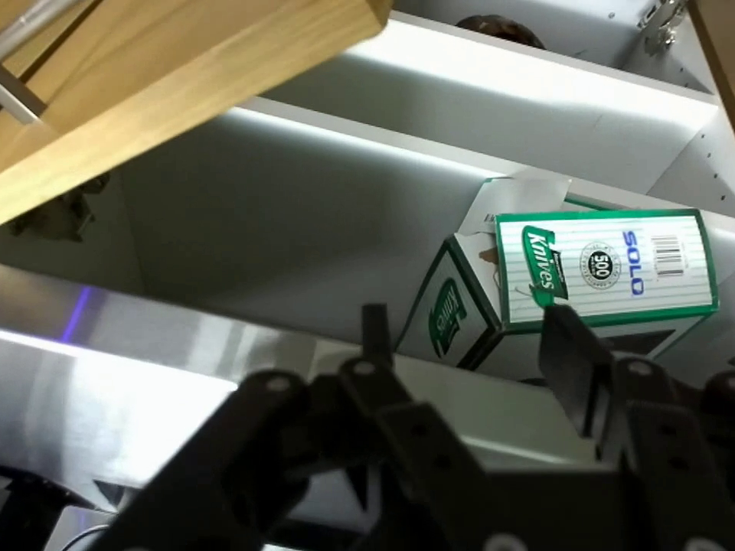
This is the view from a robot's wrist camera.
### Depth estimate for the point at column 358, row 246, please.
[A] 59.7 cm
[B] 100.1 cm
[A] 59.7 cm

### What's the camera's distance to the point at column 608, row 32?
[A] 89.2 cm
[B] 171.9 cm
[A] 89.2 cm

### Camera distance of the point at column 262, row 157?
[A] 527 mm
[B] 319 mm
[A] 527 mm

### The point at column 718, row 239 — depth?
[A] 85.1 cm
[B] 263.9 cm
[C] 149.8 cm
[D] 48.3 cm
[D] 48.3 cm

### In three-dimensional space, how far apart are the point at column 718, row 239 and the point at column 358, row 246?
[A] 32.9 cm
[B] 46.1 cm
[A] 32.9 cm

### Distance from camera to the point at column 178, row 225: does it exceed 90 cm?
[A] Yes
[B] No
[B] No

